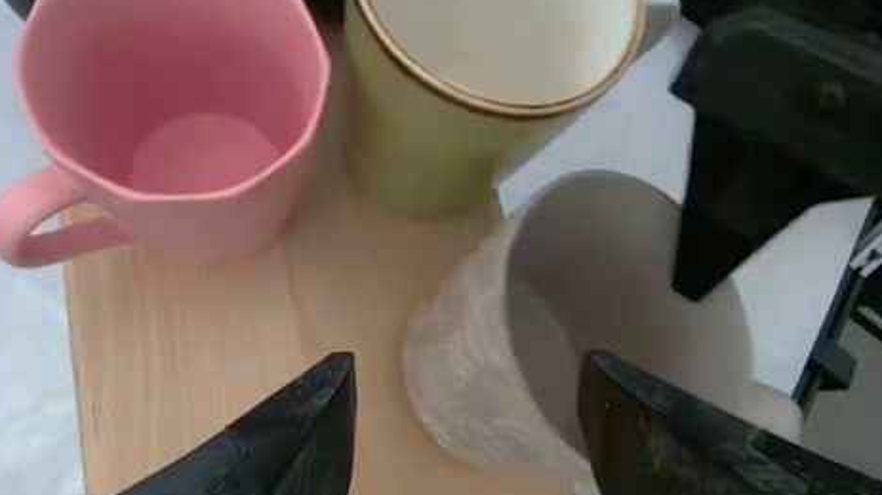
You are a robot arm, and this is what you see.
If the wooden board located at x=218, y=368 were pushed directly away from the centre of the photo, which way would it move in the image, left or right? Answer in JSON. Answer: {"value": "left"}
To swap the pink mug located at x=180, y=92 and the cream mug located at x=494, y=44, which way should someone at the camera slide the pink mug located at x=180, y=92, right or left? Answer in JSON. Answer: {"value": "right"}
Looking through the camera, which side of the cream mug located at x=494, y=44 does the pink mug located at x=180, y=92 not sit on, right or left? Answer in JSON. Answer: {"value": "right"}
